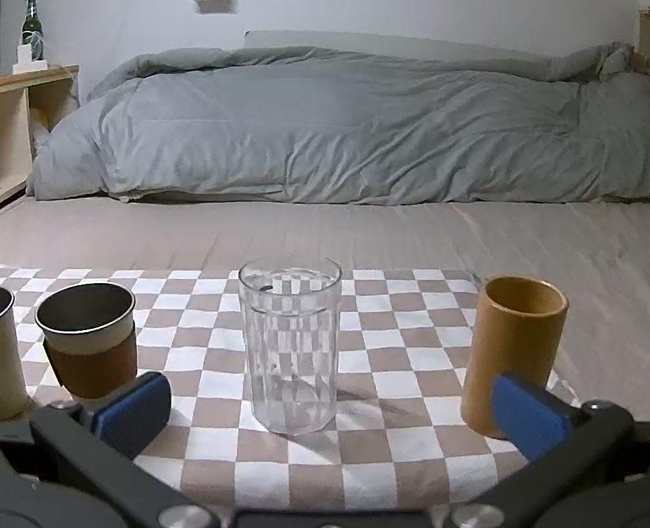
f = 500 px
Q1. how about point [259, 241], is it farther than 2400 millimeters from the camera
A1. no

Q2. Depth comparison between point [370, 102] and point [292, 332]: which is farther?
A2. point [370, 102]

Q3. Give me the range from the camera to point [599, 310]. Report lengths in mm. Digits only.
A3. 705

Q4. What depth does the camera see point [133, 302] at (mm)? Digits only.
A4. 366

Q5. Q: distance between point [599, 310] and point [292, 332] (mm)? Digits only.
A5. 582

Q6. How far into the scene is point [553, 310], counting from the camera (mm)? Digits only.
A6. 357

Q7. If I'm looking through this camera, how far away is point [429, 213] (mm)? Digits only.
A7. 1124

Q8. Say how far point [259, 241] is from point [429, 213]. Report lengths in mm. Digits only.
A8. 405

